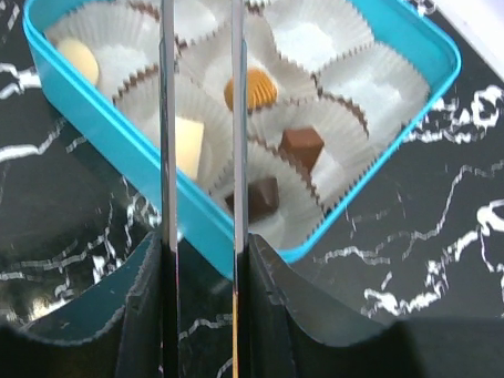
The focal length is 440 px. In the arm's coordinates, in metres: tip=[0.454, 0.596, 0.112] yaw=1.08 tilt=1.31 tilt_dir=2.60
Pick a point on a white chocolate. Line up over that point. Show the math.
White chocolate: pixel (71, 49)
Where the gripper would land: (176, 295)
Error right in the picture ≈ -0.068 m
Error up in the picture ≈ 0.137 m
Picture right, in the arm's axes = (cos(yaw), sin(yaw)) = (cos(1.08), sin(1.08)) = (0.471, 0.882)
Picture up, in the arm's axes = (-sin(yaw), cos(yaw)) = (-0.882, 0.471)
Move = error right × picture right + error up × picture up = -0.068 × (0.471, 0.882) + 0.137 × (-0.882, 0.471) = (-0.153, 0.005) m
New position = tip + move = (0.454, 0.596) + (-0.153, 0.005) = (0.301, 0.601) m
Distance to move = √((-0.153)² + 0.005²) = 0.153 m
Lined up before moving (within 0.02 m)? 0.153 ≥ 0.02, so no
